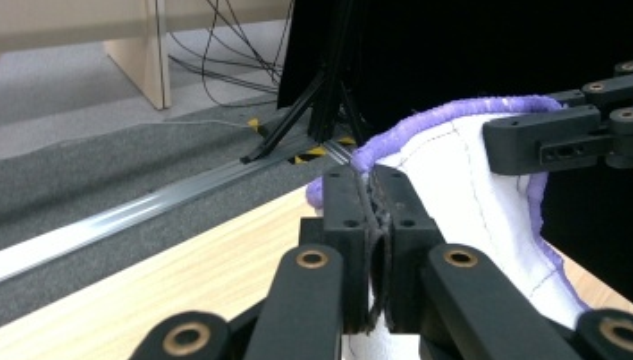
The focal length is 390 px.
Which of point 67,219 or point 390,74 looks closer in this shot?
point 67,219

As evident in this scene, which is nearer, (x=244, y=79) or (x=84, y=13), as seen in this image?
(x=84, y=13)

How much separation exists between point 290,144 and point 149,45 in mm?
637

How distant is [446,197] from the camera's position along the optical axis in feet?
0.489

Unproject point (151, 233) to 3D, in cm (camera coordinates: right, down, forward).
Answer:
(-48.1, 15.6, 115.4)

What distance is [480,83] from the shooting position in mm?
1055

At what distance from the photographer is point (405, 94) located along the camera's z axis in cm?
127.6

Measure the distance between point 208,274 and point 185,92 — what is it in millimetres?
1483

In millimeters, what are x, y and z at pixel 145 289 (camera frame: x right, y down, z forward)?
(-158, 101, 367)

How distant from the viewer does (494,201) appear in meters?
0.157

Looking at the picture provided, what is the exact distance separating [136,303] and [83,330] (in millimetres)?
43

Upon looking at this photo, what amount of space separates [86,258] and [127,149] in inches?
18.21

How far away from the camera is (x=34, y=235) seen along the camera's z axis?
3.567ft

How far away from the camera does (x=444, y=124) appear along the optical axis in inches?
6.00

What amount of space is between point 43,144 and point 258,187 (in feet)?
2.408

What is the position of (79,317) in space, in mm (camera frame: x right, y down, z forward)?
(-200, 116, 338)

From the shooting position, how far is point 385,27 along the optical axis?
4.095 ft

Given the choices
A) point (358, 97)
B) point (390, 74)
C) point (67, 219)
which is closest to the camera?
point (67, 219)

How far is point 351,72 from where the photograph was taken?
4.642ft

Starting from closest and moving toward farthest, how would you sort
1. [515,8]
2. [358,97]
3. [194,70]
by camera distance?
[515,8]
[358,97]
[194,70]

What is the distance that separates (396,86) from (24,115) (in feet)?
4.350

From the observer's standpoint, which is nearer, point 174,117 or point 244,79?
point 174,117

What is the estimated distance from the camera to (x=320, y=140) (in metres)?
1.584
